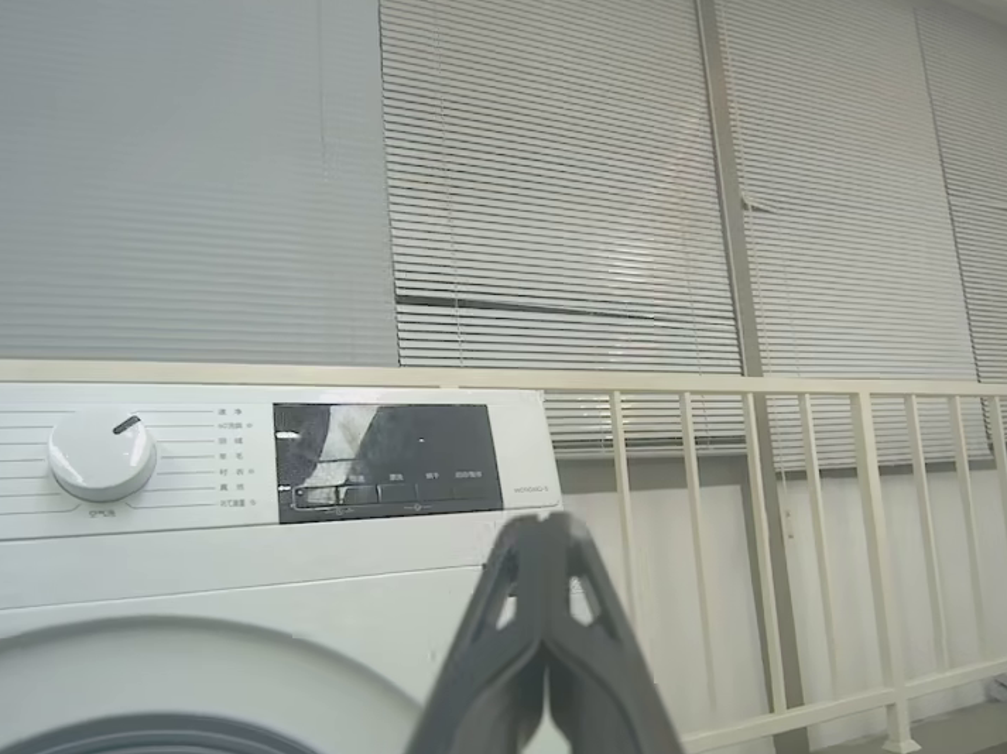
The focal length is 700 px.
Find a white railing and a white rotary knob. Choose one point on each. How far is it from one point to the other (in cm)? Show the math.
White railing: at (968, 562), depth ~ 159.1 cm
White rotary knob: at (102, 446), depth ~ 39.5 cm
Offset across the image ~ 124.1 cm
Depth offset = 159.1 - 39.5 = 119.6 cm
Total distance = sqrt(offset across the image**2 + depth offset**2) = sqrt(124.1**2 + 119.6**2) = 172.4 cm
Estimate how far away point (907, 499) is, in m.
1.55
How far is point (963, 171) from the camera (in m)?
1.89
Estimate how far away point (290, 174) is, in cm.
126.9
